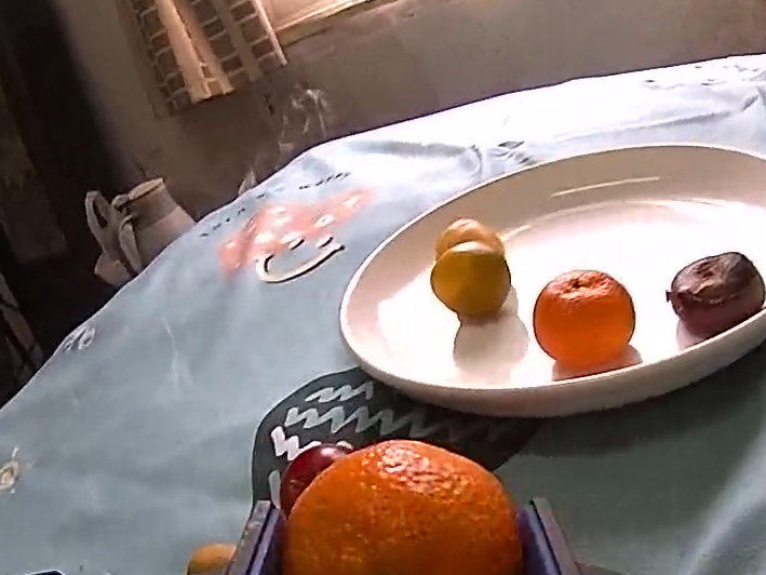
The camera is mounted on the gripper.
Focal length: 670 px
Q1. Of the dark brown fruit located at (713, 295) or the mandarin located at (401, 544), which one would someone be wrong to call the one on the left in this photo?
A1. The dark brown fruit.

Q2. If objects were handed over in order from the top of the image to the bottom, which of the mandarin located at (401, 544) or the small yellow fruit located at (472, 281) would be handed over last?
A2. The mandarin.

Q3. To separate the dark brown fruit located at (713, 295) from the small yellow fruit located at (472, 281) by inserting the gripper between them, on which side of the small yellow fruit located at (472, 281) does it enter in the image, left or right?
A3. Right.

